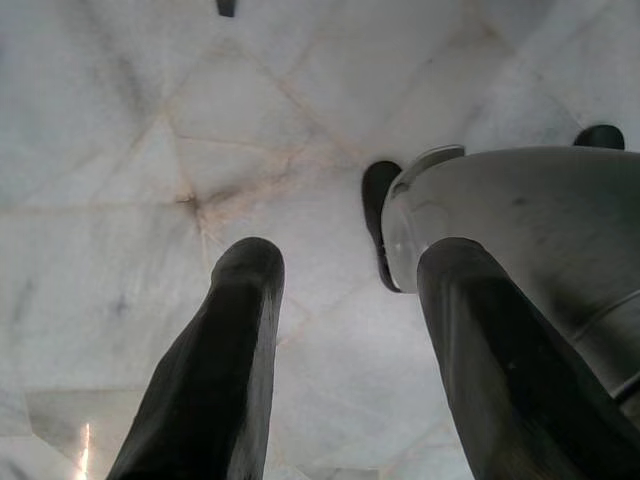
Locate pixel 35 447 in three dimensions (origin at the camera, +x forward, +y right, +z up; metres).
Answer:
(0.699, -0.498, -0.355)

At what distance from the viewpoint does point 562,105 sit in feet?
1.77

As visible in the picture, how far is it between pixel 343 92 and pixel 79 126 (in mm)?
381

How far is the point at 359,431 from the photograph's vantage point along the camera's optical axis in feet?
2.14

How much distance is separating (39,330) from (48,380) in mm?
90

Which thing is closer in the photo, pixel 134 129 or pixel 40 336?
pixel 134 129

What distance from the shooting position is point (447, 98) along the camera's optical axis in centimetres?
54.4

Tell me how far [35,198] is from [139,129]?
0.20m

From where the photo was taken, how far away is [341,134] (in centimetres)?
55.9

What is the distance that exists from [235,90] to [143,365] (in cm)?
45.7

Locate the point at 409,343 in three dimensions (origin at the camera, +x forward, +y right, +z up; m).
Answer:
(0.616, 0.137, -0.152)

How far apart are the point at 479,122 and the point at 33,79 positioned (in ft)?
2.06

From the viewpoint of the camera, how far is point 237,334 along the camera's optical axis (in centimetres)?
6.5

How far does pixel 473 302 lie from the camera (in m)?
0.07

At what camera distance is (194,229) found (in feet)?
1.97

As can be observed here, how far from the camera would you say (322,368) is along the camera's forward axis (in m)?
0.63

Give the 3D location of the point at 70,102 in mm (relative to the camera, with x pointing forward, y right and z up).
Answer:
(565, -355, 202)

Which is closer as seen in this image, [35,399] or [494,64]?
[494,64]

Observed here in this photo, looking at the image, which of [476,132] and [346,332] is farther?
[346,332]

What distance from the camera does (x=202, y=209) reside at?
0.59 m

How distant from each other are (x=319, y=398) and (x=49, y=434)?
0.48 metres
